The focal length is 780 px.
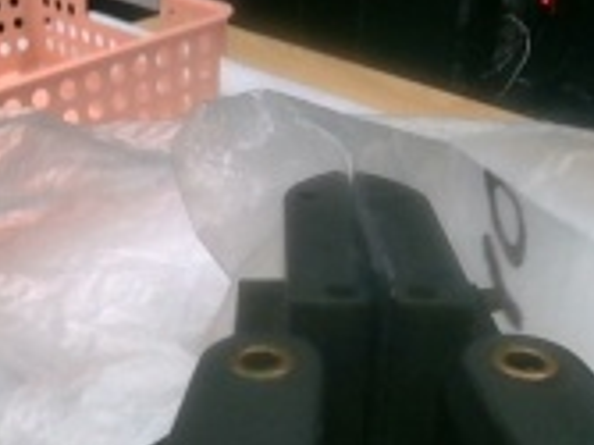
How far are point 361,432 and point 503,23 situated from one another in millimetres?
1988

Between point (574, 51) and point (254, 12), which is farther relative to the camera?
point (574, 51)

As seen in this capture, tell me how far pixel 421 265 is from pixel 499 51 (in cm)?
199.1

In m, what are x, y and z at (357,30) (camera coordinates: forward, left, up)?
(1.605, -0.125, 0.399)

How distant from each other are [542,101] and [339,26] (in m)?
0.605

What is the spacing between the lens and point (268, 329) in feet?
0.275

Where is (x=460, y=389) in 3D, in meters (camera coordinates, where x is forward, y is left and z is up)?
(0.072, -0.015, -0.016)

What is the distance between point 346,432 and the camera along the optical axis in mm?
84

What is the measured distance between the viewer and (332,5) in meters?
1.594

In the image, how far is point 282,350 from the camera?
0.242 feet

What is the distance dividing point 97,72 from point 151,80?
0.118 feet

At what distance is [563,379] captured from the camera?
0.070 meters

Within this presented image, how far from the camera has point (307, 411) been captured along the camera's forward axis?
0.214ft

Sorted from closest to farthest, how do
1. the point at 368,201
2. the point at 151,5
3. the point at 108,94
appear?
the point at 368,201, the point at 108,94, the point at 151,5

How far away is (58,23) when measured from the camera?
1.802 ft

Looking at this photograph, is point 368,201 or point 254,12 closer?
point 368,201

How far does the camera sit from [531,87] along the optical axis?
198.5 cm

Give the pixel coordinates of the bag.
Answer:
(76, 226)
